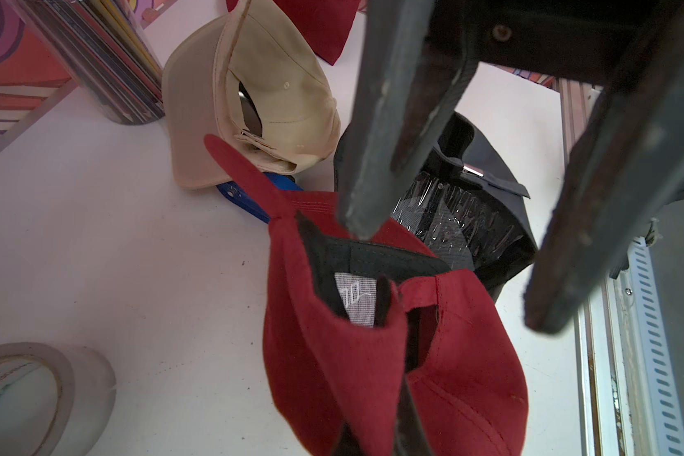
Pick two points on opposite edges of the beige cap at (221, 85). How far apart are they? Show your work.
Real span ≈ 19.7 cm
Endpoints: (163, 95), (321, 70)
Span in pixels = √((321 - 163)² + (95 - 70)²) = 160 px
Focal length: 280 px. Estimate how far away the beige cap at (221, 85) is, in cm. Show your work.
Depth = focal length · real span / span in pixels = 280 · 19.7 / 160 = 34.5 cm
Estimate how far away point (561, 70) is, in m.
0.093
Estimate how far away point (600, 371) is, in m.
0.329
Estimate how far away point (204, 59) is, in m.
0.322
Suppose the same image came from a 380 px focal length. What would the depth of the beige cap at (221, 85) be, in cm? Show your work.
Depth = focal length · real span / span in pixels = 380 · 19.7 / 160 = 46.8 cm
